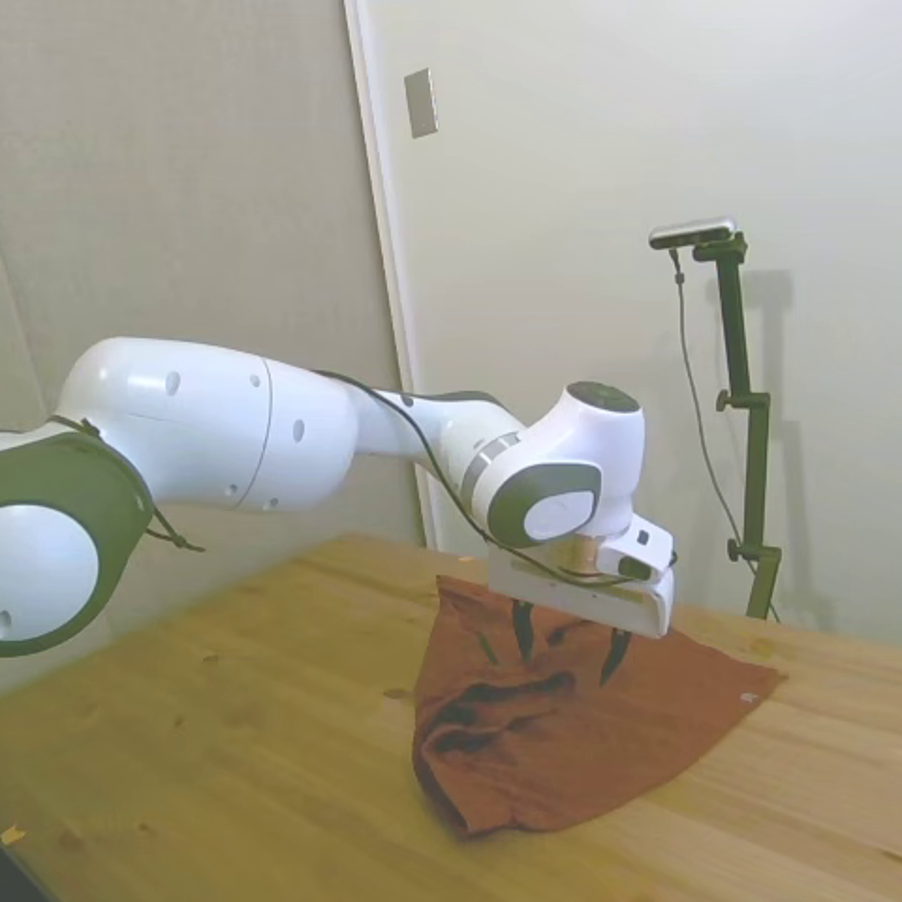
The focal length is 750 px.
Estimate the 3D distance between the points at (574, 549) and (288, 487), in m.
0.315
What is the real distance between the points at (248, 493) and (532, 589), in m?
0.385
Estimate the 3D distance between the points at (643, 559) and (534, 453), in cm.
16.5
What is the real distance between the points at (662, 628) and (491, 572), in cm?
18.2
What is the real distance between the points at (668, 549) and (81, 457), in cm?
52.6
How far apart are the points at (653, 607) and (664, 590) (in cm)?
3.0
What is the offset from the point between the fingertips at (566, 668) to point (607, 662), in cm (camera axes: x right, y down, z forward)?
3.8, -1.8, -4.3
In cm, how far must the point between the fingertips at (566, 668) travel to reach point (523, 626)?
7.3
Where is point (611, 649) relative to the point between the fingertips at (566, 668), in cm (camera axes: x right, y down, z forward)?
4.0, -3.5, -5.3
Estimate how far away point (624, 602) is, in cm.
74.4
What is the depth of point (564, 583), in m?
0.764
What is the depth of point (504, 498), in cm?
61.6
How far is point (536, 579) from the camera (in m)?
0.776
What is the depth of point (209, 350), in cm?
48.1
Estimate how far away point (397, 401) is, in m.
0.660
